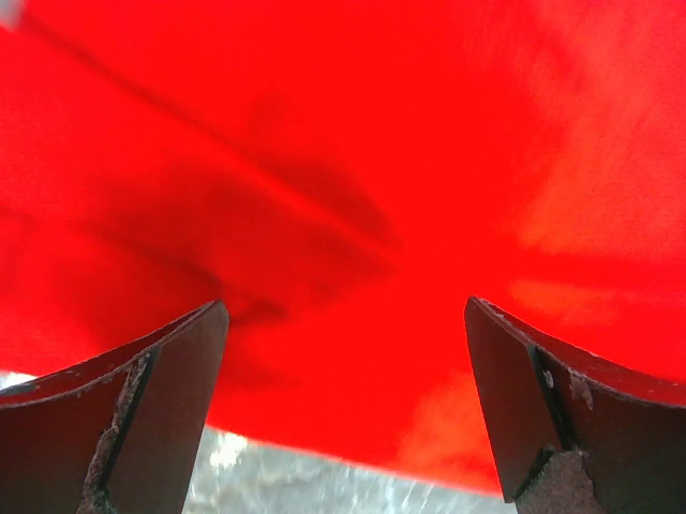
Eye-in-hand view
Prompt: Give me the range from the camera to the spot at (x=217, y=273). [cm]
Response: 15.0 cm

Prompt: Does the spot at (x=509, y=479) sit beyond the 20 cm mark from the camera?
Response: Nope

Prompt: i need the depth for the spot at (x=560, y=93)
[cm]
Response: 18.5 cm

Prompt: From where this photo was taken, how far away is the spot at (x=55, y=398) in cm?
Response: 6.7 cm

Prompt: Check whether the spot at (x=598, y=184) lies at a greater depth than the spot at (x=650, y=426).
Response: Yep

